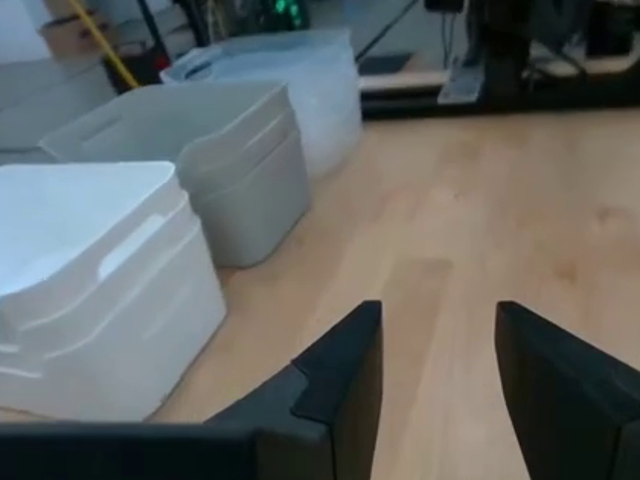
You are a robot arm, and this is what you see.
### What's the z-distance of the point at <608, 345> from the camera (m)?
0.285 metres

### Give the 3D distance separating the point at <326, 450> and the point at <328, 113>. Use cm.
52.6 centimetres

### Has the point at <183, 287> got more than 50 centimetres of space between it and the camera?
Nope

